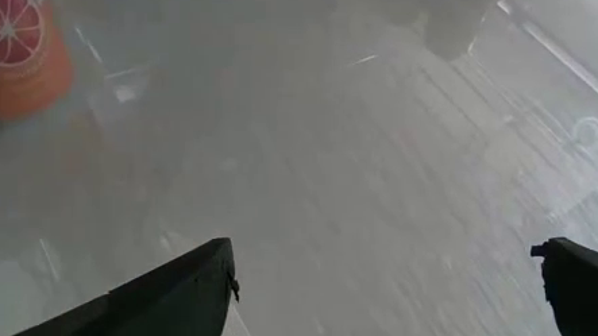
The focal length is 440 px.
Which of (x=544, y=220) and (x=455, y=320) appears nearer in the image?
(x=455, y=320)

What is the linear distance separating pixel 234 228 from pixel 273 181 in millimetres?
38

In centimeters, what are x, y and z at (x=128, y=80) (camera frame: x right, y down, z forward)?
(-10.9, -5.6, 30.0)

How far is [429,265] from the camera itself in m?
0.241

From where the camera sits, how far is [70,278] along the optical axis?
22.2 cm

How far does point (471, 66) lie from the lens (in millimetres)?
345

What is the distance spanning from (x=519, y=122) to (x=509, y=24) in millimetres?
122

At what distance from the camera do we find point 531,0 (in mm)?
415

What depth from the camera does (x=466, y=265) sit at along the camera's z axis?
24.4cm

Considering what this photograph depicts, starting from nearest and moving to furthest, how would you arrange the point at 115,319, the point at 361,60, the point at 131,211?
1. the point at 115,319
2. the point at 131,211
3. the point at 361,60

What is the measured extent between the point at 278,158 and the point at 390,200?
7.3 cm

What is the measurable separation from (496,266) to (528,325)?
3.6 centimetres

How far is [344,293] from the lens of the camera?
0.748 ft

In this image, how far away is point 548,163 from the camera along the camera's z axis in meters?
0.295

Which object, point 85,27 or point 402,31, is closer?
point 85,27

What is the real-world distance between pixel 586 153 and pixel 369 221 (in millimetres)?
185

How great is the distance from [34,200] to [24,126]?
53 millimetres

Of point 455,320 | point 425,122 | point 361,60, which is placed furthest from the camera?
point 361,60

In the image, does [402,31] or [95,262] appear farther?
[402,31]

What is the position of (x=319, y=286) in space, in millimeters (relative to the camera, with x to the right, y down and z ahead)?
(11, 62, 229)

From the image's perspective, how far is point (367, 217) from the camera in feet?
0.840

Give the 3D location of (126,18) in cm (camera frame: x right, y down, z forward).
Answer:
(-12.2, -10.7, 33.4)

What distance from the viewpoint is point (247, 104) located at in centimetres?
29.7
